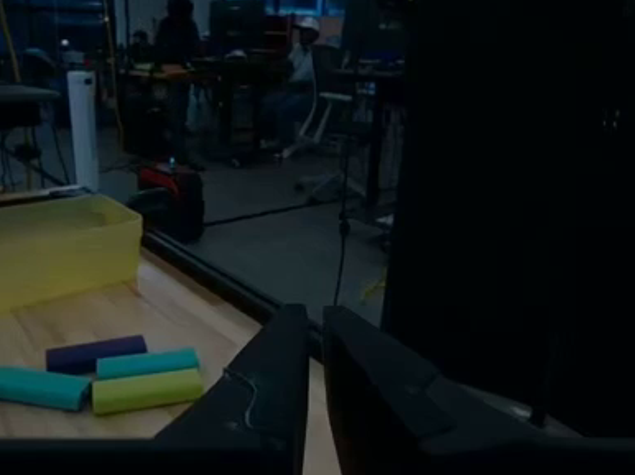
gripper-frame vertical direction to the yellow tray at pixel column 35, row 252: down
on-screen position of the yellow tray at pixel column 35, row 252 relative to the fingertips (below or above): above
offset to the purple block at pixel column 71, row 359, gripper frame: left 158 mm / down 173 mm / forward 250 mm
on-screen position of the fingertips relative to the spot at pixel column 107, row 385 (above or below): above
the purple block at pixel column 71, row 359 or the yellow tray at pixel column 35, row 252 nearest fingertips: purple block
